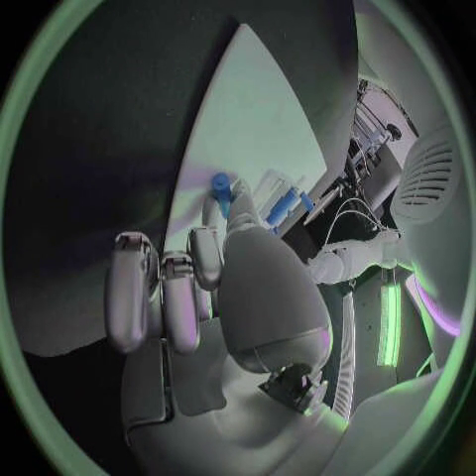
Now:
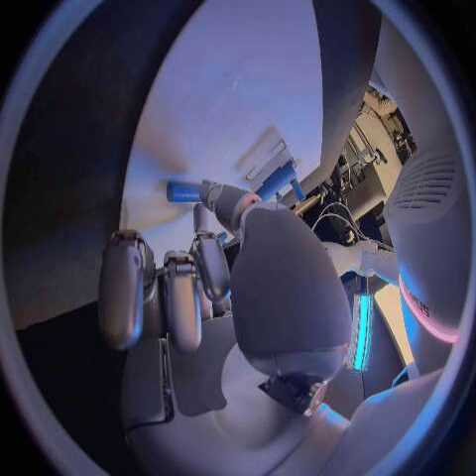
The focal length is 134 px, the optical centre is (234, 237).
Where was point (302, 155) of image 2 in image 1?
[305, 172]
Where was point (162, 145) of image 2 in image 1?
[188, 215]
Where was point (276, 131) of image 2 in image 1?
[273, 171]
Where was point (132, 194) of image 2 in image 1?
[171, 247]
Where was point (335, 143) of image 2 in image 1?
[338, 147]
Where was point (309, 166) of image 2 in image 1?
[315, 176]
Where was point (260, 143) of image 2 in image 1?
[262, 184]
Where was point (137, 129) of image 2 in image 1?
[171, 213]
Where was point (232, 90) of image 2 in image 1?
[231, 167]
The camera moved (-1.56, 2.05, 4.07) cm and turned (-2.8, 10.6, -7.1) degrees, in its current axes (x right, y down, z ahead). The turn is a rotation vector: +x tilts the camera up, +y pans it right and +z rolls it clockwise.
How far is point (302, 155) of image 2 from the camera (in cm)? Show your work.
Same point in image 1: (305, 172)
Lens distortion: too large to triangulate
Depth by eye ≈ 20.1 cm
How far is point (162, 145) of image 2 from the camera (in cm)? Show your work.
Same point in image 1: (188, 215)
Lens distortion: too large to triangulate
Depth by eye ≈ 7.5 cm
